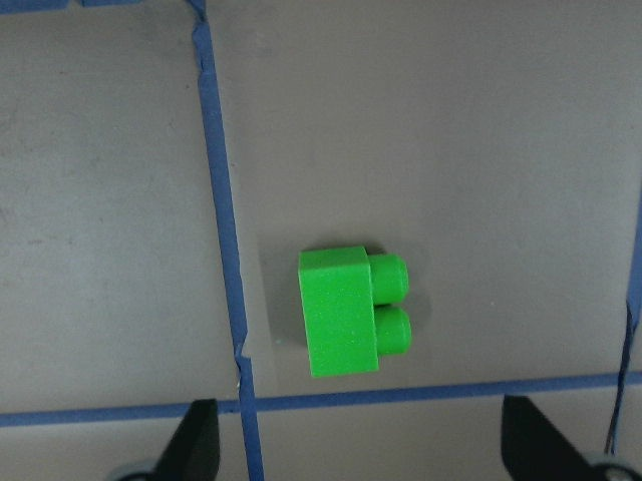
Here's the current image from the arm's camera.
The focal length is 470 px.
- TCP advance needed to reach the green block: 8.4 cm
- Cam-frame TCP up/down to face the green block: up
